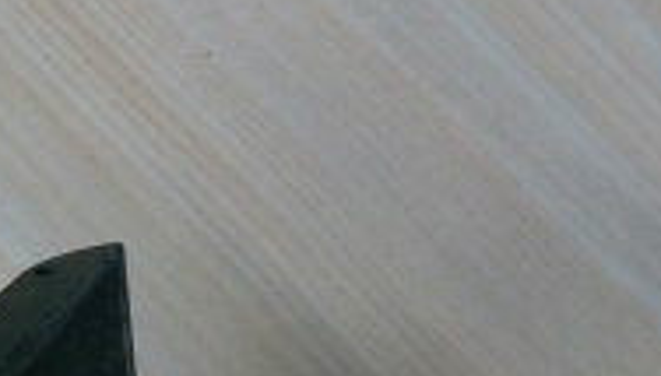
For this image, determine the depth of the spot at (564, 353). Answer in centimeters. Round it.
14 cm
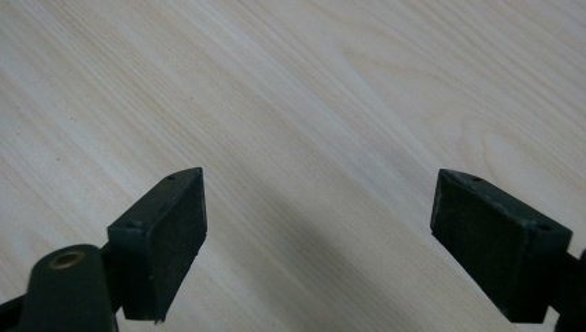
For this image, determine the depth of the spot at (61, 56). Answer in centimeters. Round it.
16 cm
